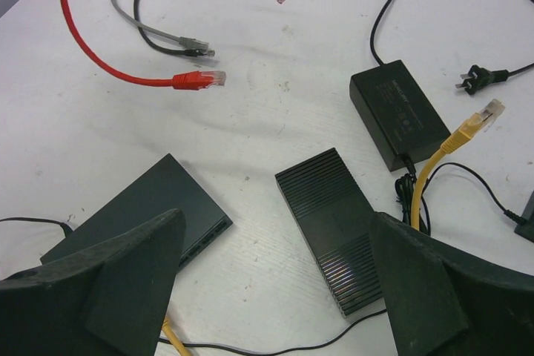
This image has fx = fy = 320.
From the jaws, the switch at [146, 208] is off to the left as seen in the photo.
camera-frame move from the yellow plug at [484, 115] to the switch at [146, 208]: 25 centimetres to the left, 7 centimetres down and 14 centimetres forward
